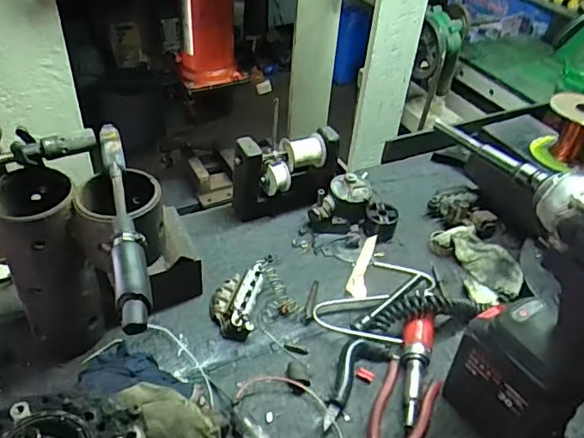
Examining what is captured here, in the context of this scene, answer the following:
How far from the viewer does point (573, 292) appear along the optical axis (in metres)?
0.463

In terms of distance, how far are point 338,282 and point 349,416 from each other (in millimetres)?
210

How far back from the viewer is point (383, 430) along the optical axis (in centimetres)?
61.5

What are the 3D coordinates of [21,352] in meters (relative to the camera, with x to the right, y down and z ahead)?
(-0.343, 0.170, 0.637)

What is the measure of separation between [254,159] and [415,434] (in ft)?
1.399

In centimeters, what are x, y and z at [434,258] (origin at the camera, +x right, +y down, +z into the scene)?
(22.5, 6.2, 83.3)

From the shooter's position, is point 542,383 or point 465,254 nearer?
point 542,383

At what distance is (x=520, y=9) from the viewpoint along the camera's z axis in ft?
6.087

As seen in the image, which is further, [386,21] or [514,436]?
[386,21]

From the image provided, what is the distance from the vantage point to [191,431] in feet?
1.740

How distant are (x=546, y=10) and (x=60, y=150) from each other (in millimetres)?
1743

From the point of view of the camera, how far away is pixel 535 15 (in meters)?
1.816

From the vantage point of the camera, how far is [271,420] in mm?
612

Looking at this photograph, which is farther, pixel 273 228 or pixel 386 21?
pixel 386 21

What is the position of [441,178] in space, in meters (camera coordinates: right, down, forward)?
(0.289, -0.079, 1.029)

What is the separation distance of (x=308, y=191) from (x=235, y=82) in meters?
0.279

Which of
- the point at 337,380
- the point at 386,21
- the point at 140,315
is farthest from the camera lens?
the point at 386,21

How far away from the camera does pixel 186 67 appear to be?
99.2cm

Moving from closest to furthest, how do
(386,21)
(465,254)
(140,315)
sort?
(140,315) → (465,254) → (386,21)

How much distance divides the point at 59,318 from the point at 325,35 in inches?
37.86

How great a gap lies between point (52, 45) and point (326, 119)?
2.757ft

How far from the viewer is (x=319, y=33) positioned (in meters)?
1.282

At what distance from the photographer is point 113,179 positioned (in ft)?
1.733
